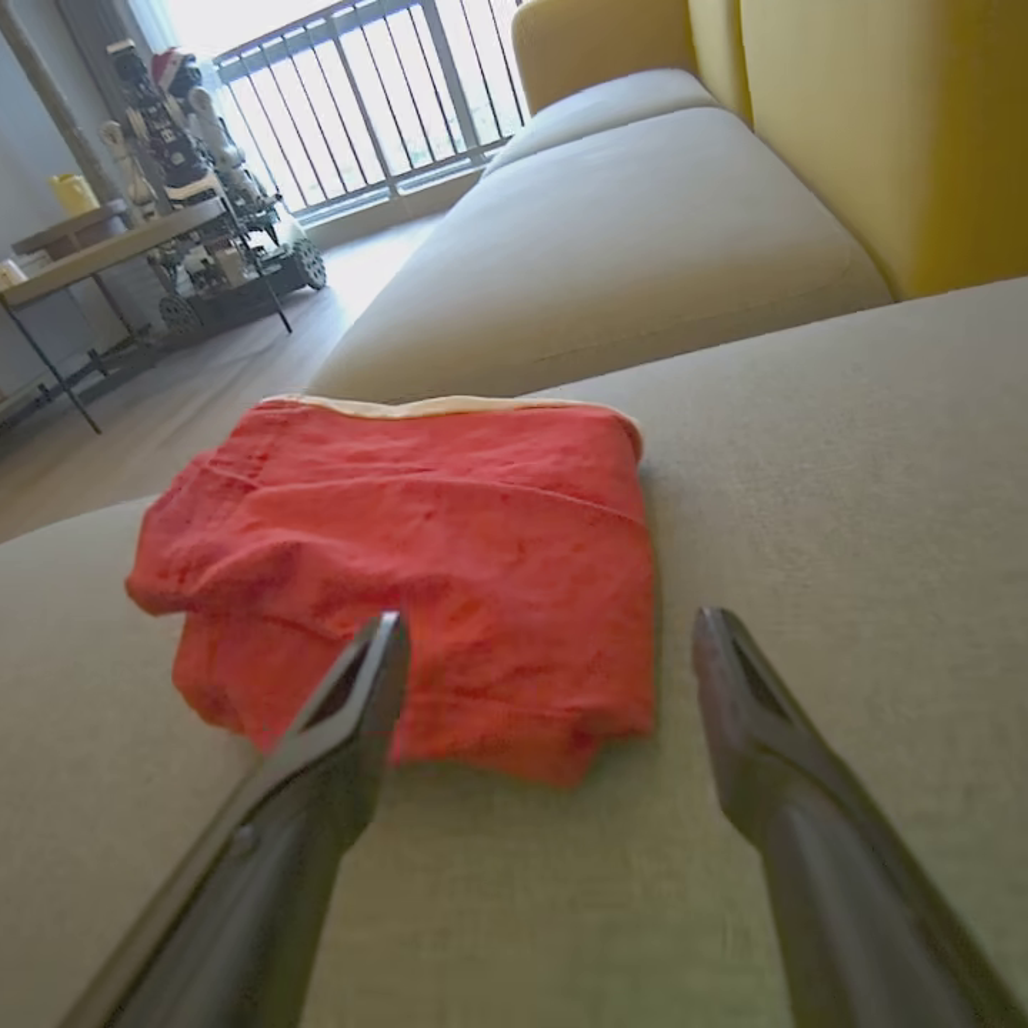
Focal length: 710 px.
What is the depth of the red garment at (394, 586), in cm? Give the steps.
True span ~ 16.0 cm
Endpoints: (130, 574), (652, 599)
Apparent span = sqrt((652 - 130)**2 + (599 - 574)**2) = 523 px
Distance from the camera = focal length * true span / apparent span = 710 * 16.0 / 523 = 21.7 cm
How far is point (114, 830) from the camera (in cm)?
23.6
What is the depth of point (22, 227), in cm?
285.0
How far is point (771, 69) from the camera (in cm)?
101.7
